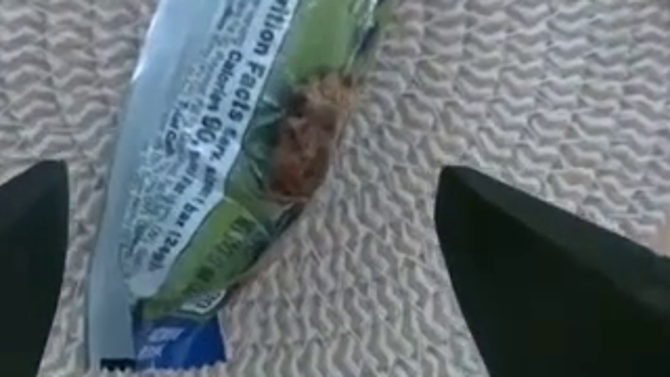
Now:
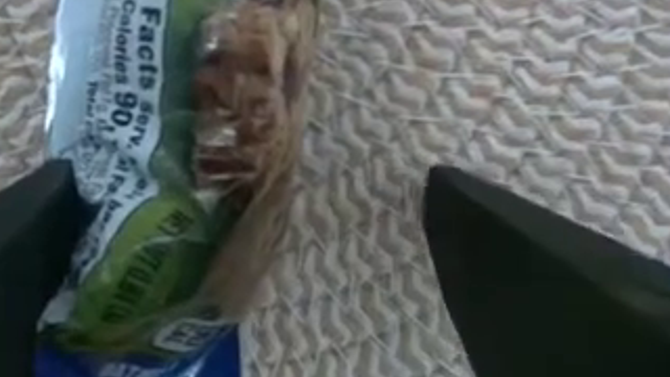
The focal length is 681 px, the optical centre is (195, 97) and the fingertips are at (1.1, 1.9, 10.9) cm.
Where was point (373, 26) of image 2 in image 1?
[373, 90]
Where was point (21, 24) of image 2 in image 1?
[104, 62]
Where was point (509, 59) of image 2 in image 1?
[475, 125]
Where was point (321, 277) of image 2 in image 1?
[314, 281]
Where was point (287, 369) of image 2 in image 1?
[284, 350]
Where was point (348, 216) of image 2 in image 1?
[340, 236]
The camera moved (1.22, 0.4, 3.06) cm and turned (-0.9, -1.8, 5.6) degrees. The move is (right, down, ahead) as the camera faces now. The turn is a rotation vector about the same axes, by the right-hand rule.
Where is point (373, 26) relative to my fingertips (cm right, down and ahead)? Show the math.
Match in image 1: (373, 90)
Lens distortion: small
With the camera's turn undone = (373, 90) rotated by (0.9, 1.8, -5.6) degrees = (394, 61)
Shift in y = 61 - 26 = 35 px
Pixels from centre = 61 - 97 = -36 px
Depth = (focal length * move down - pixels from centre * move ahead) / shift = (681 * 0.4 - (-36) * 3.06) / 35 = (272.4 - (-110.16)) / 35 = 382.56 / 35 = 10.9 cm
Right of the camera = (x - centre x) * depth / focal length = (373 - 195) * 10.9 / 681 = 2.8 cm
Down from the camera = (y - centre y) * depth / focal length = (26 - 97) * 10.9 / 681 = -1.1 cm
From the fingertips = (right, down, depth) - fingertips = (2.8, -1.1, 10.9) - (1.1, 1.9, 10.9) = (1.7, -3.0, 0.0) cm
Between the fingers? no
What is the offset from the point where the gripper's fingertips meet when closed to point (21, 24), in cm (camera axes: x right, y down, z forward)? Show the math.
Match in image 1: (104, 62)
Lens distortion: small
With the camera's turn undone = (104, 62) rotated by (0.9, 1.8, -5.6) degrees = (122, 59)
Shift in x = 122 - 21 = 101 px
Pixels from centre = 122 - 195 = -73 px
Depth = (focal length * move right - pixels from centre * move ahead) / shift = (681 * 1.22 - (-73) * 3.06) / 101 = (830.82 - (-223.38)) / 101 = 1054.2 / 101 = 10.4 cm
Right of the camera = (x - centre x) * depth / focal length = (21 - 195) * 10.4 / 681 = -2.7 cm
Down from the camera = (y - centre y) * depth / focal length = (24 - 97) * 10.4 / 681 = -1.1 cm
From the fingertips = (right, down, depth) - fingertips = (-2.7, -1.1, 10.4) - (1.1, 1.9, 10.9) = (-3.8, -3.0, -0.5) cm
Between the fingers? no
